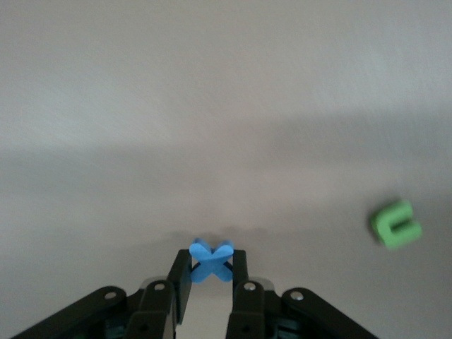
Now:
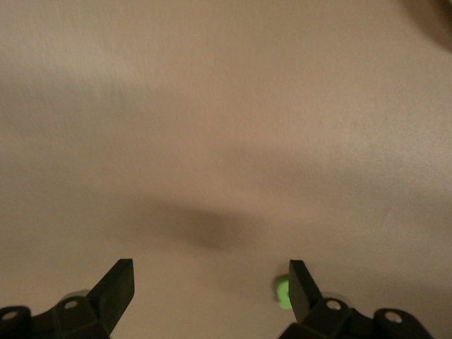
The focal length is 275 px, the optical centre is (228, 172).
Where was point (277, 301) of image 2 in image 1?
[379, 242]
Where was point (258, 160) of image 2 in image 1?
[300, 87]
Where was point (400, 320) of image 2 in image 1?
on the gripper
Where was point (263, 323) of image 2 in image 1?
[373, 274]
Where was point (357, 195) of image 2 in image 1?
[430, 82]
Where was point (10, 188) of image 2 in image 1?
[54, 218]
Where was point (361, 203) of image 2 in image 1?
[439, 90]
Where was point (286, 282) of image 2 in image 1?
[384, 213]
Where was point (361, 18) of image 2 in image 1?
out of view
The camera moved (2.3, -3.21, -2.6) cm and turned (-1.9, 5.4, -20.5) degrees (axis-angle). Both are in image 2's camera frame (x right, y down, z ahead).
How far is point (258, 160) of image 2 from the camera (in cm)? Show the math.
In image 1: (300, 87)
Lens distortion: small
Corrected for the turn = (300, 87) rotated by (1.9, -5.4, 20.5) degrees = (300, 105)
Disparity in y = 105 − 160 = -55 px
Pixels from centre = 105 − 172 = -67 px
Depth = (focal length × move down − pixels from centre × move ahead) / disparity = (275 × (-3.21) − (-67) × (-2.6)) / (-55) = (-882.75 − 174.2) / (-55) = -1056.95 / (-55) = 19.2 cm
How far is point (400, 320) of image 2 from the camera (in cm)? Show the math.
In image 1: it moves with the camera, so can't triangulate
Depth by eye ≈ 9.4 cm
